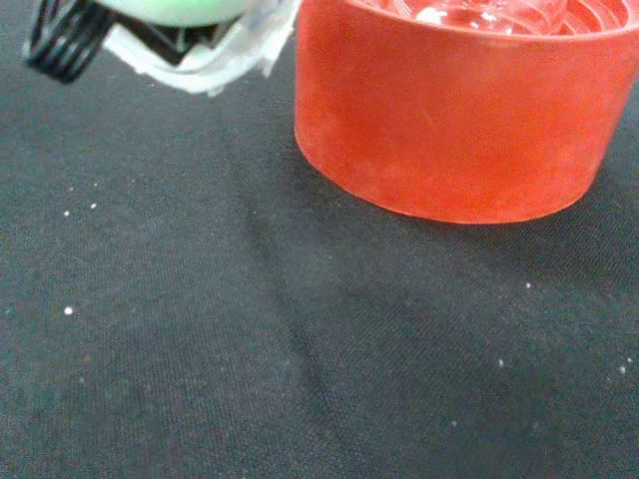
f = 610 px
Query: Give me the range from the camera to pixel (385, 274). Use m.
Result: Maybe 0.140 meters.
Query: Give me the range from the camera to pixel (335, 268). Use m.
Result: Maybe 0.141 meters.
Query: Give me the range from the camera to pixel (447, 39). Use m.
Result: Maybe 0.130 meters.
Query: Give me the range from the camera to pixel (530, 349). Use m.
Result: Maybe 0.125 meters.
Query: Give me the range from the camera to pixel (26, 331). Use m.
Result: Maybe 0.122 meters.
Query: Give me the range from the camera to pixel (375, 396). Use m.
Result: Maybe 0.114 meters.
